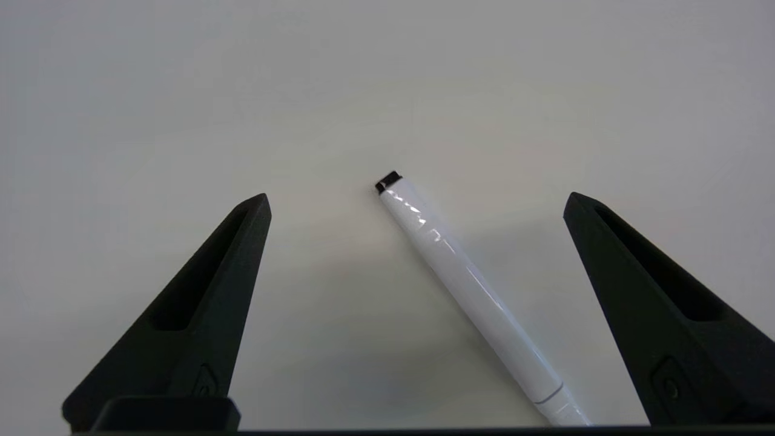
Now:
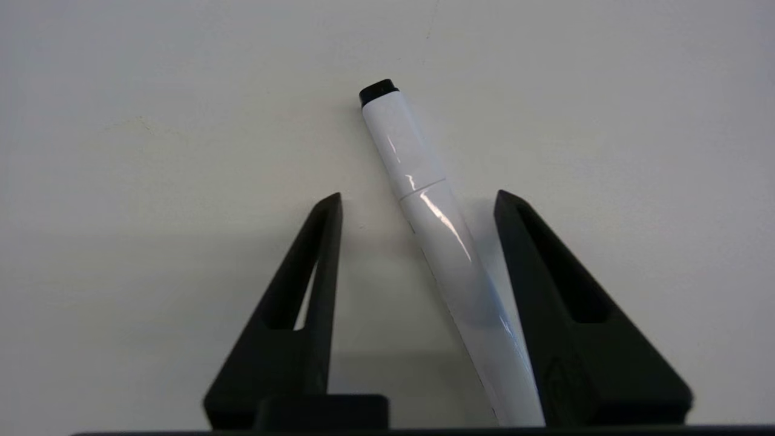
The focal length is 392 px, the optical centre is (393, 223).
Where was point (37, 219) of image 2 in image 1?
hidden
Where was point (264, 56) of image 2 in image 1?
[293, 161]
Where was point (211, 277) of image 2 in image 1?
[296, 329]
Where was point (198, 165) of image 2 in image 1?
[266, 252]
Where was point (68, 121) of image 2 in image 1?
[165, 242]
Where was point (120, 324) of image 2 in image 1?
[241, 377]
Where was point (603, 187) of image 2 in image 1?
[556, 201]
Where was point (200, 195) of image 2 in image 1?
[273, 273]
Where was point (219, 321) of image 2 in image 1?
[310, 358]
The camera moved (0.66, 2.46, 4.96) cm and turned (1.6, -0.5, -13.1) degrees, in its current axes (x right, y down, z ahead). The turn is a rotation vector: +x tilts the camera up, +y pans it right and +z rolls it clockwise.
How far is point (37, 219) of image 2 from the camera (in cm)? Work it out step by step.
Same point in image 1: hidden, so can't triangulate
Depth ≈ 12.9 cm
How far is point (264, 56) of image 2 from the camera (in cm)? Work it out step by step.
Same point in image 1: (293, 161)
Lens distortion: small
Without the rotation = (293, 161) rotated by (-1.6, 0.5, 13.1) degrees = (312, 152)
Shift in y = 152 - 56 = 96 px
Pixels from centre = 152 - 223 = -71 px
Depth = (focal length · move down - pixels from centre · move ahead) / shift = (392 · 2.46 - (-71) · 4.96) / 96 = (964.32 - (-352.16)) / 96 = 1316.48 / 96 = 13.7 cm
